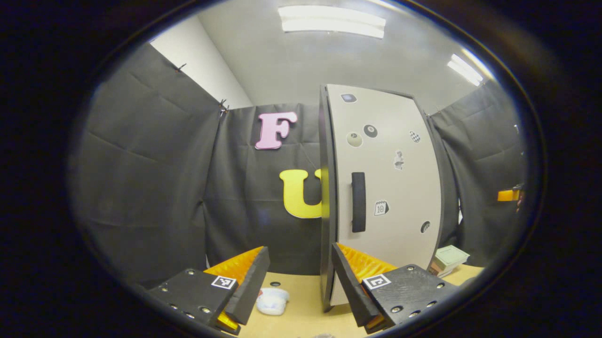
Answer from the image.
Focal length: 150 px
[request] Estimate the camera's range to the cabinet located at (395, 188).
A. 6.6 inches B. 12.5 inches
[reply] B
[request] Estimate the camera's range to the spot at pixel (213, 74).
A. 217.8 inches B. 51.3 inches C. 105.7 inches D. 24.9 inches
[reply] B
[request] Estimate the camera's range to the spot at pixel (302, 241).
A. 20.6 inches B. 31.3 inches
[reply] B
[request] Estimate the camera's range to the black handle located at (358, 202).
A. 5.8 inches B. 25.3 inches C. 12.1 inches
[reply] C
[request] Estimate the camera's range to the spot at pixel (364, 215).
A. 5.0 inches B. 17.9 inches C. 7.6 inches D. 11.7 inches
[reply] D
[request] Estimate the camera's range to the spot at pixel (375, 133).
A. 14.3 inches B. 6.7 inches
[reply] A
